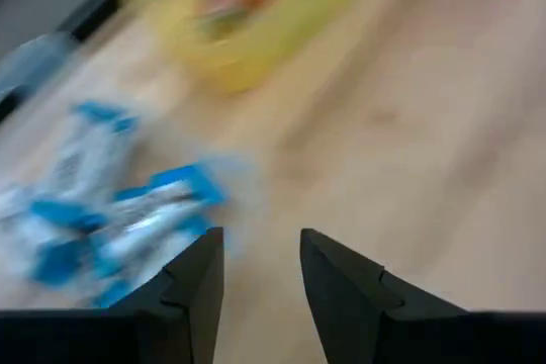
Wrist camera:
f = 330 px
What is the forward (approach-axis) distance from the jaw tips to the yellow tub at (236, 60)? It's 145mm.
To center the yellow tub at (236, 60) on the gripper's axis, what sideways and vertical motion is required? Shift 9mm to the left and 59mm up.
